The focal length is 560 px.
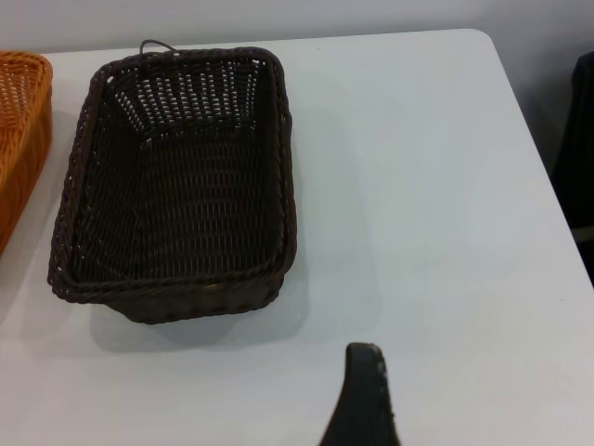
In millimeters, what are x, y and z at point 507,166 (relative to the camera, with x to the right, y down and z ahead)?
(228, -65, 604)

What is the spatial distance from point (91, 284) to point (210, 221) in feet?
0.533

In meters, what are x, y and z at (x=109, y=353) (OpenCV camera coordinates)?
(-0.158, 0.109, 0.494)

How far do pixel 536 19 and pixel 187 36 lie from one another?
1.560ft

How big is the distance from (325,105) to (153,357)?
1.126ft

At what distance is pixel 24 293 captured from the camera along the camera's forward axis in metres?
0.529

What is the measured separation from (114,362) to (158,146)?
0.249 metres

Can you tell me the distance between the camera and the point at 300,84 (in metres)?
0.679

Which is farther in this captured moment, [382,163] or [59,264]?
[382,163]

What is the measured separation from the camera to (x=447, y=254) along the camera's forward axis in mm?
544

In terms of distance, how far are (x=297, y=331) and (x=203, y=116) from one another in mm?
282

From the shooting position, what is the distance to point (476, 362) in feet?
1.587

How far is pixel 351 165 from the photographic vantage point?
23.92 inches

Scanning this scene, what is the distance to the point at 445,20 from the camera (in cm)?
76.9

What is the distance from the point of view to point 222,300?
18.55 inches

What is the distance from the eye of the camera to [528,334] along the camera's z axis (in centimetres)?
49.8

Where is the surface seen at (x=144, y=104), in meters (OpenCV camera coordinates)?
(-0.163, -0.136, 0.628)

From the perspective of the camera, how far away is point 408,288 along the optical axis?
0.524m

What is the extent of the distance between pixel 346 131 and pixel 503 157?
171mm
